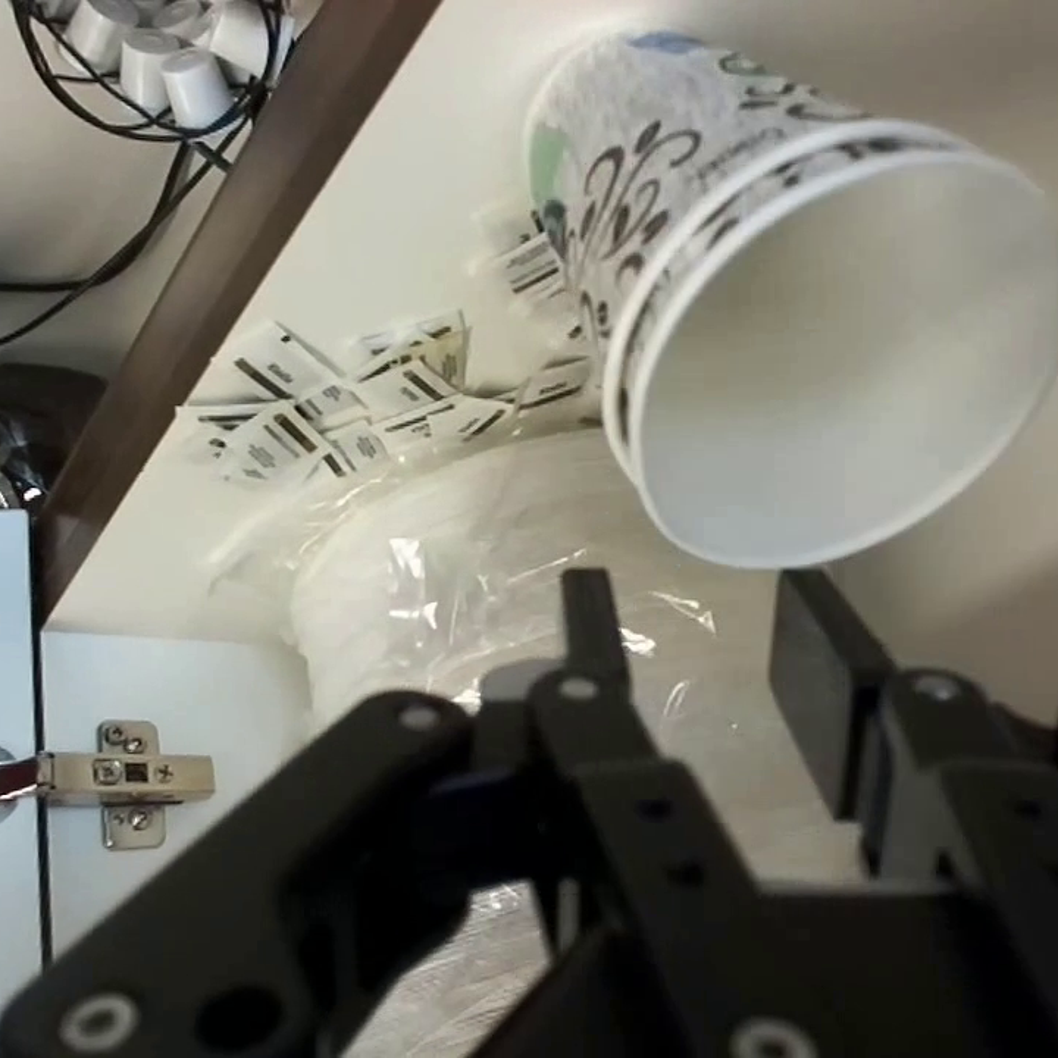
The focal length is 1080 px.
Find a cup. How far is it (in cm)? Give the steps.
Position in the image: (822, 274)
Edge pixels: (748, 59), (899, 531)
Size in pixels = √((899 − 748)² + (531 − 59)²) = 496 px
Physical size ≈ 10.6 cm
Distance from the camera = focal length × physical size ÷ size in pixels = 1080 × 10.6 ÷ 496 = 23.1 cm
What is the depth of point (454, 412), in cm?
39.4
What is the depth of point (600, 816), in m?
0.095
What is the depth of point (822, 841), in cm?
33.0
